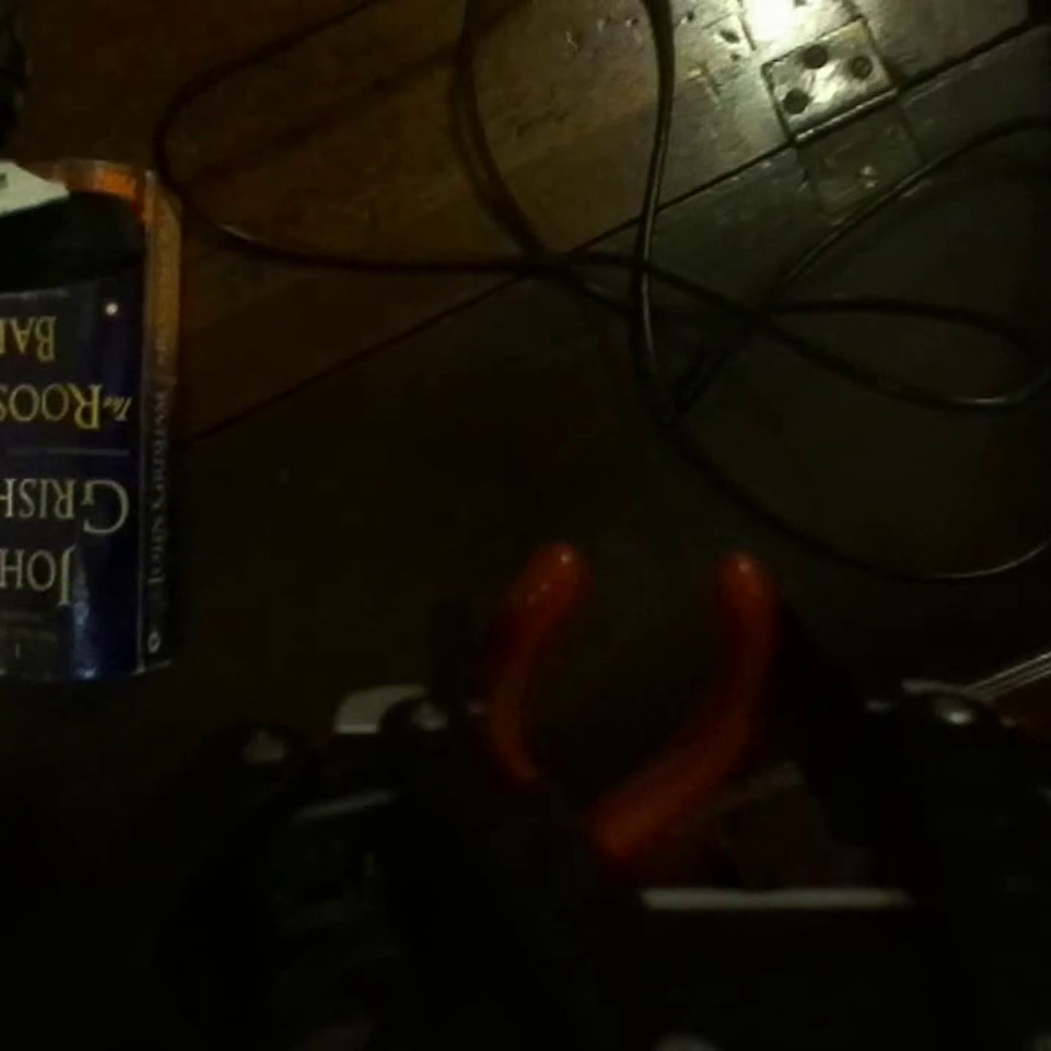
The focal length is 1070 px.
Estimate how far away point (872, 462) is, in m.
0.418
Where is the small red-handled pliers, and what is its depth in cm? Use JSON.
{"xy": [676, 768], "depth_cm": 18.3}
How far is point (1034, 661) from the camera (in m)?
0.421
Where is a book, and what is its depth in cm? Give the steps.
Location: (28, 250)
Edge pixels: (29, 677), (31, 167)
Apparent size = √((31 − 29)² + (677 − 167)²) = 510 px
Actual size ≈ 18.9 cm
Depth = focal length × actual size / apparent size = 1070 × 18.9 / 510 = 39.7 cm
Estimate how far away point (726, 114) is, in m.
0.410
